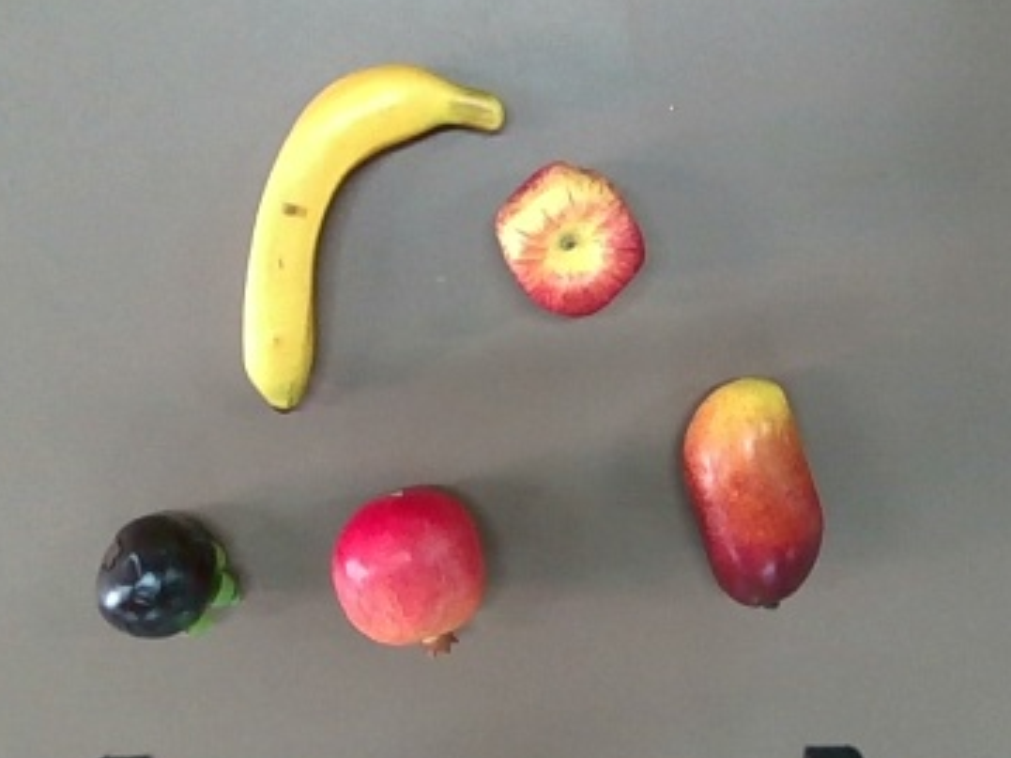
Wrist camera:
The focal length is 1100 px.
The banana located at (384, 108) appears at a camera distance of 513 mm.
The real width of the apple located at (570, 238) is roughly 61 mm.
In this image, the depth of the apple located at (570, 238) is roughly 500 mm.
